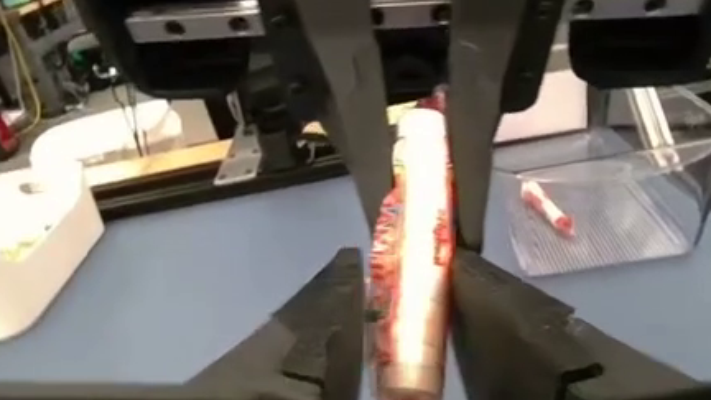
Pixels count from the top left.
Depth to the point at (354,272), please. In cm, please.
9.2 centimeters
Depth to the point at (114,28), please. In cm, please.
15.2 centimeters
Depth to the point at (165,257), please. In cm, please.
53.2 centimeters
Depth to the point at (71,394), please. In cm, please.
3.5 centimeters
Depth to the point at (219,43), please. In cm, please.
17.8 centimeters
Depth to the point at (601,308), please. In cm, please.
35.7 centimeters
